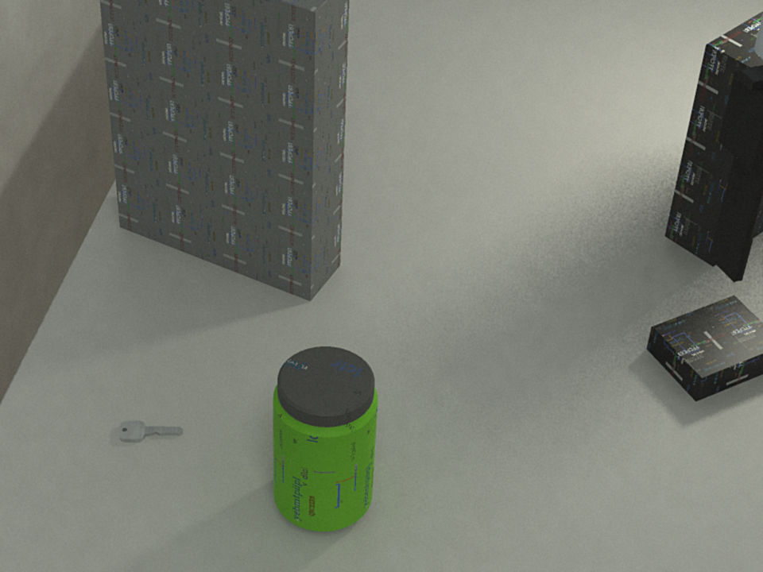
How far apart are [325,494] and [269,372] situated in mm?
182

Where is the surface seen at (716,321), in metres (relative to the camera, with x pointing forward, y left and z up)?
(1.324, -0.279, -0.029)

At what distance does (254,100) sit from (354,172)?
0.855 ft

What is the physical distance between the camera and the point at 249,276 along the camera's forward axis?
1377 millimetres

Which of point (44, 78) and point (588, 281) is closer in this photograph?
point (588, 281)

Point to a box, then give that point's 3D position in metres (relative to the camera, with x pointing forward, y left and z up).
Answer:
[710,347], at (1.300, -0.269, -0.050)

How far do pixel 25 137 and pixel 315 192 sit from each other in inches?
17.39

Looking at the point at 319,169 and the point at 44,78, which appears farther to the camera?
the point at 44,78

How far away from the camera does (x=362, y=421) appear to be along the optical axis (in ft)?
3.640

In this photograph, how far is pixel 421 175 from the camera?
149.6 cm

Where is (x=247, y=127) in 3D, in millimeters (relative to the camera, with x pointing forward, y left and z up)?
(1269, 107, 127)

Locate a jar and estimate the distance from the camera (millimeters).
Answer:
[324, 438], 1101 millimeters

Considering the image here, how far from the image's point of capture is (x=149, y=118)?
1317mm

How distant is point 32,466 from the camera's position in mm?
1211

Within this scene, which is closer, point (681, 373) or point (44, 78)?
point (681, 373)

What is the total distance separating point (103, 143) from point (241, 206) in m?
0.581

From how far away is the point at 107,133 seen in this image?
6.137 ft

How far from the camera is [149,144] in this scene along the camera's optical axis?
133.5 cm

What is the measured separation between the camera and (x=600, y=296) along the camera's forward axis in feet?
4.531
